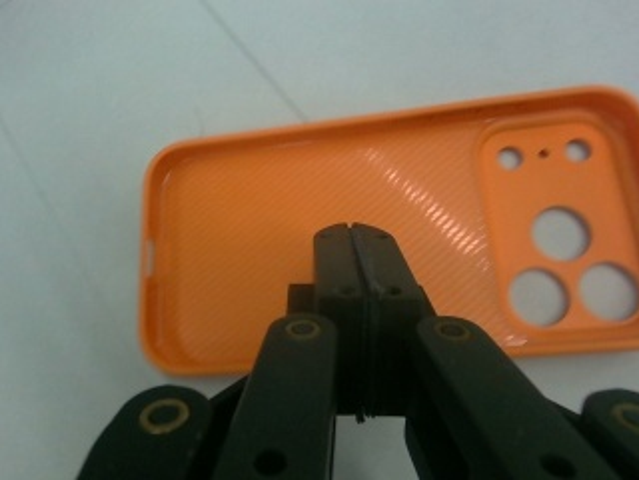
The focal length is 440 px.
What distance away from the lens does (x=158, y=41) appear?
0.167m

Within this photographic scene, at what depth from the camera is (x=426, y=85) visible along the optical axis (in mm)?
150

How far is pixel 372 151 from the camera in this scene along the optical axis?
0.472 feet

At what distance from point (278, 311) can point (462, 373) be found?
8.1 centimetres

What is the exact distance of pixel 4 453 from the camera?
0.443 feet

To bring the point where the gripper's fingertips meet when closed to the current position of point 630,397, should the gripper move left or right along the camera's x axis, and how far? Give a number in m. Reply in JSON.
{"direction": "right", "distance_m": 0.035}

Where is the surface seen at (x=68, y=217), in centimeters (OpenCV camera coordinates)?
(-9.0, -0.8, 15.3)

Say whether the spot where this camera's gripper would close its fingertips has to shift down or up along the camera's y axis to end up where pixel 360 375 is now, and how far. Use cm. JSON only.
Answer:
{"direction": "down", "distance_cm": 1.7}

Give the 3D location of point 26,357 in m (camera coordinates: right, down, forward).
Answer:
(-0.098, 0.039, 0.142)

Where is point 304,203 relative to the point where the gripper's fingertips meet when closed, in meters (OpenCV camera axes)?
(-0.011, -0.018, 0.029)

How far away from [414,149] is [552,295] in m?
0.061

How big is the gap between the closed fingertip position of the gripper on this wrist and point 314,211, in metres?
0.034

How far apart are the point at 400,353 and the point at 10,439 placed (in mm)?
135

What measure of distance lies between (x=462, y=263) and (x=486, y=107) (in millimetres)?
52

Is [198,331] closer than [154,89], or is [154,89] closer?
[198,331]

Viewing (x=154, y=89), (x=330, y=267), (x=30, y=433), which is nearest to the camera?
(x=330, y=267)

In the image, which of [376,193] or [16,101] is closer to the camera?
[376,193]

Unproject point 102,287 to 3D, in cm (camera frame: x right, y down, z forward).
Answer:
(-7.3, 1.6, 14.5)

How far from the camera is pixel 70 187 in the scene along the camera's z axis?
0.155 metres

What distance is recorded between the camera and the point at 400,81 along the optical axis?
15.1 cm

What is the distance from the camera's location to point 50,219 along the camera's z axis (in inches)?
6.03

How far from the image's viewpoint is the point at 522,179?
138 mm

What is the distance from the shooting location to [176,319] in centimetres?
13.9

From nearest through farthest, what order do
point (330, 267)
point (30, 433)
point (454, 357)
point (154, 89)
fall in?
point (454, 357) < point (330, 267) < point (30, 433) < point (154, 89)

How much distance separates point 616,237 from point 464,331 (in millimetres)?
89
